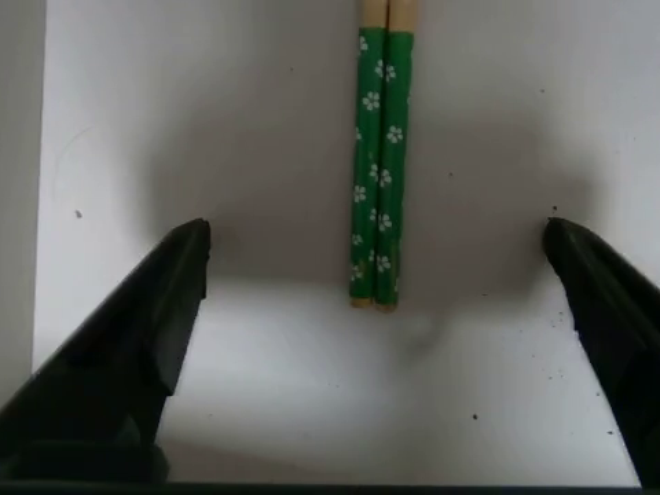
I'd like the distance from the camera to the spot at pixel [377, 131]. A rough figure will do. 5 in
Am I right that the spot at pixel [468, 88] is closer to the camera than the spot at pixel [239, 398], or not? (yes/no) yes
How far off is the spot at pixel [422, 238] from whoever took this picture? A rough figure will do. 6 in
How far off is the spot at pixel [283, 84] from whoever took this picture? A rough figure will do. 5 in
